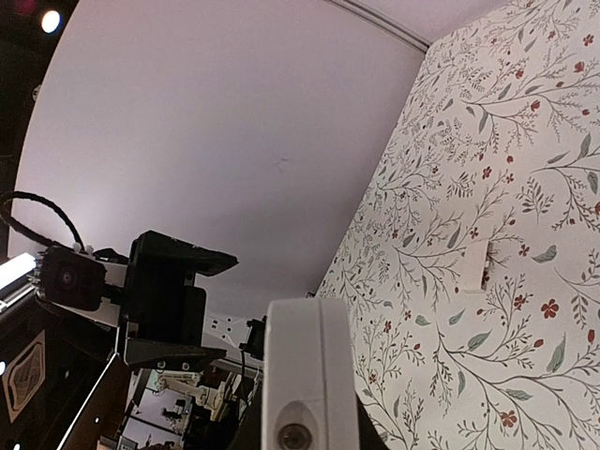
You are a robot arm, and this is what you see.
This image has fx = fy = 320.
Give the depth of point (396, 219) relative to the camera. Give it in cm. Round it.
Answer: 54
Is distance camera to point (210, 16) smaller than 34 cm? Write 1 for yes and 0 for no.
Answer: 0
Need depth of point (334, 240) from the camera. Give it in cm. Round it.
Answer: 82
